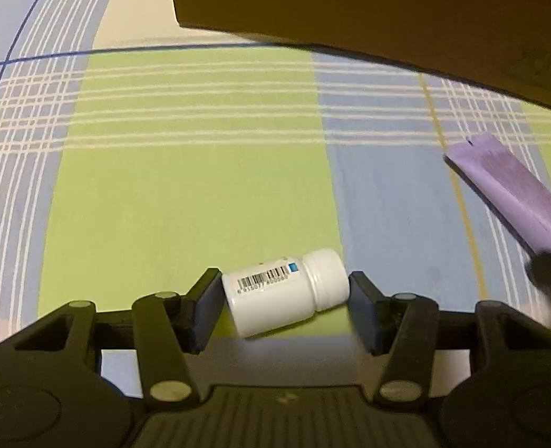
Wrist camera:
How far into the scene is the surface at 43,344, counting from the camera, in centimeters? ~8.0 cm.
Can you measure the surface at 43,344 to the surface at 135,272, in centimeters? ~9.3 cm.
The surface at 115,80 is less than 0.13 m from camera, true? No.
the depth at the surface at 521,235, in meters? ~0.180 m.
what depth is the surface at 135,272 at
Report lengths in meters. ~0.173 m.
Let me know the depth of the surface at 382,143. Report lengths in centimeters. ~20.6 cm.
